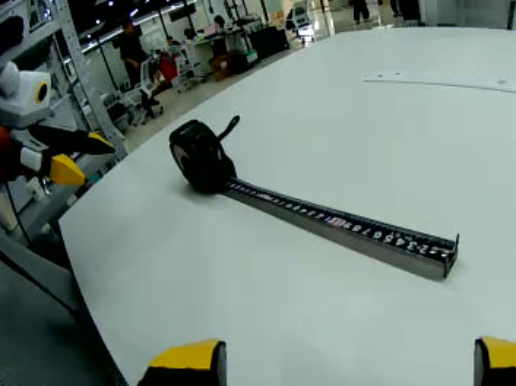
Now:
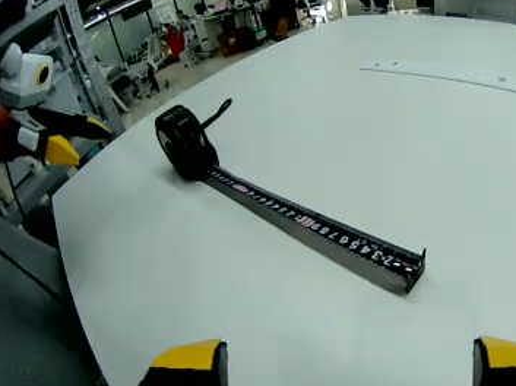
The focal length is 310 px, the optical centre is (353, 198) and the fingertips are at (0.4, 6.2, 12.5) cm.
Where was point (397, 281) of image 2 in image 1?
[435, 267]
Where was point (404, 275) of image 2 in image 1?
[442, 261]
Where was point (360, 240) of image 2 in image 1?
[393, 233]
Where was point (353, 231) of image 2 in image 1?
[385, 226]
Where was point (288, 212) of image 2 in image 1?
[317, 215]
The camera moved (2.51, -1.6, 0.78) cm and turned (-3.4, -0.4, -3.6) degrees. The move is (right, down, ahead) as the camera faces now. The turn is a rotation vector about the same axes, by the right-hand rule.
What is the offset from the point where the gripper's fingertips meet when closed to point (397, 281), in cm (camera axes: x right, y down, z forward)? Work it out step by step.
Same point in image 1: (435, 267)
Lens distortion: small
Without the rotation = (435, 267) rotated by (3.4, 0.4, 3.6) degrees = (432, 253)
Shift in x = 432 − 397 = 35 px
Pixels from centre = 432 − 353 = 79 px
Depth = (focal length × move right − pixels from centre × move ahead) ÷ shift = (310 × 2.51 − 79 × 0.78) ÷ 35 = (778.1 − 61.62) ÷ 35 = 716.48 ÷ 35 = 20.5 cm
Right of the camera ≈ 3.0 cm
Down from the camera ≈ 5.7 cm
Offset = (right, down, depth) − fingertips = (3.0, 5.7, 20.5) − (0.4, 6.2, 12.5) = (2.6, -0.5, 8.0) cm
Between the fingers? no
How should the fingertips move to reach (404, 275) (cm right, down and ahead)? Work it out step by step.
Same point in image 1: (442, 261)
Lens distortion: too large to triangulate
Estimated depth ≈ 19.3 cm
Right of the camera ≈ 3.2 cm
Down from the camera ≈ 5.0 cm
Offset = (right, down, depth) − fingertips = (3.2, 5.0, 19.3) − (0.4, 6.2, 12.5) = (2.8, -1.2, 6.8) cm
Between the fingers? no
